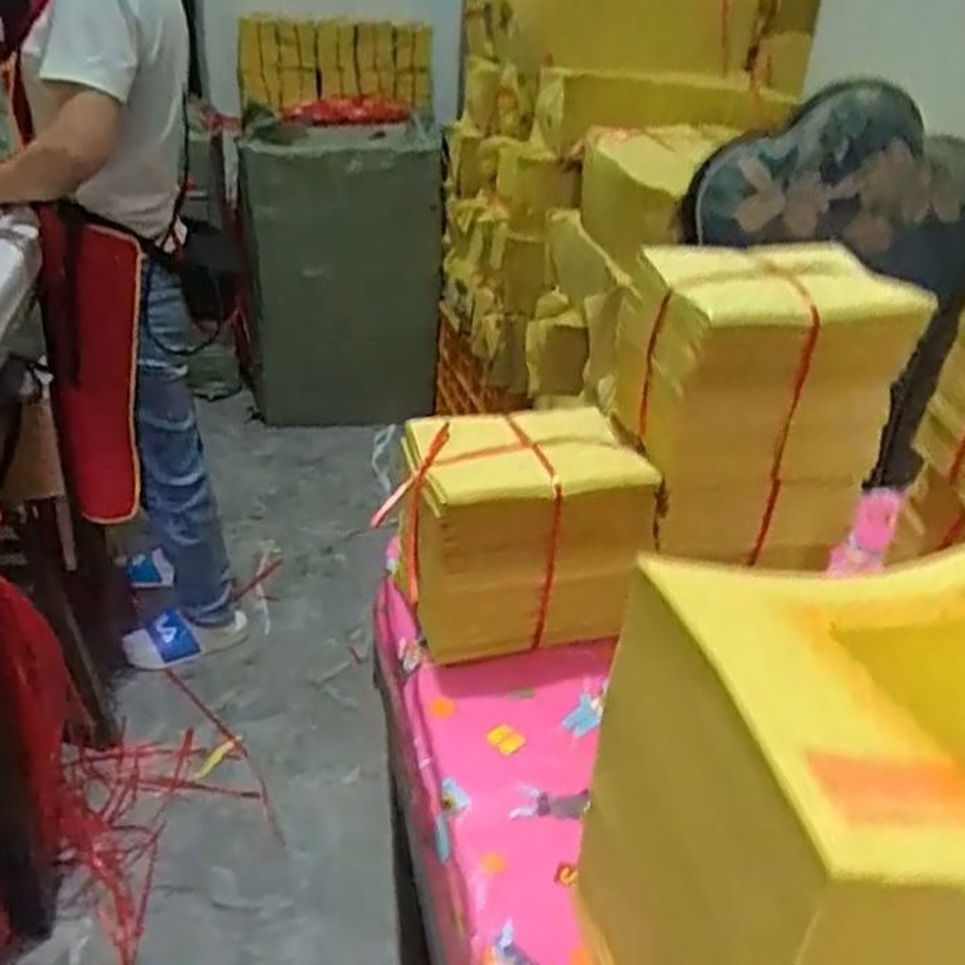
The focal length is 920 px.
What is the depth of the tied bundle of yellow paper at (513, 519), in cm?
69.4
